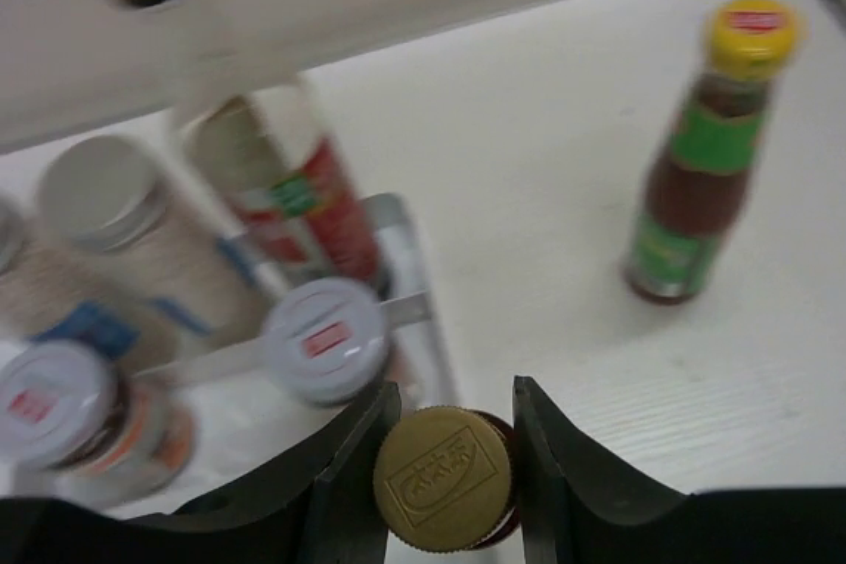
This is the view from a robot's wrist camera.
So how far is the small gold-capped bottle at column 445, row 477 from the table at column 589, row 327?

28.1 cm.

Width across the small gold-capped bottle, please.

2.5 cm.

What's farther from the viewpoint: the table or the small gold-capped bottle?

The table.

